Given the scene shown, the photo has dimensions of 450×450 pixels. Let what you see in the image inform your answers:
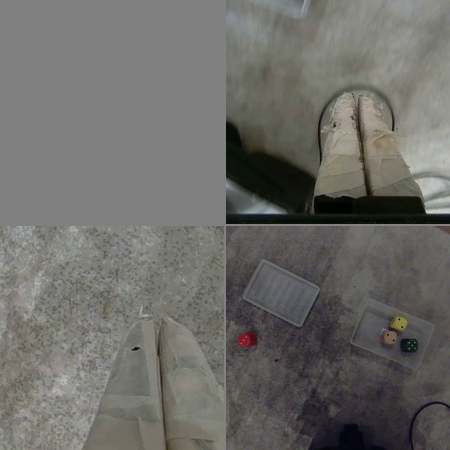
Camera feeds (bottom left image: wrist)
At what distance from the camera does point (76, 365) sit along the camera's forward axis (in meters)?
0.530

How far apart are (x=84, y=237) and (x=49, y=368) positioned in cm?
17.0

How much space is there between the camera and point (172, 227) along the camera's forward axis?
0.504m

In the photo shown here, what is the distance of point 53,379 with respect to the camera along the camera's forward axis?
533mm

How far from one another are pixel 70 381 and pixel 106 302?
11.2 centimetres

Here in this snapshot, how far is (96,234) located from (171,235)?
0.297 ft

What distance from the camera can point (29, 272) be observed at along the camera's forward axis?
51.6 centimetres

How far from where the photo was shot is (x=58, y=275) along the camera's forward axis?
0.515 m

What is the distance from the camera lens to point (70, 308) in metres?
0.520

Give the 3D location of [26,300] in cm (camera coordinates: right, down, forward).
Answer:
(-10.7, -4.7, 52.1)

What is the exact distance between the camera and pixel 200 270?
51.0 centimetres

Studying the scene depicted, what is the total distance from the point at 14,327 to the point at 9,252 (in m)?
0.092

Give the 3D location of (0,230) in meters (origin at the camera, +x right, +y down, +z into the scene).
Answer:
(-0.136, -0.130, 0.510)

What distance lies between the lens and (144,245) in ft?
1.667

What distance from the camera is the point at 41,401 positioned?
1.764 feet

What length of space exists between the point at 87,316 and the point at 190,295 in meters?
0.130

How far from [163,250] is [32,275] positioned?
164 mm

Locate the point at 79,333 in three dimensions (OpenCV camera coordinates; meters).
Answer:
(-0.041, -0.004, 0.524)
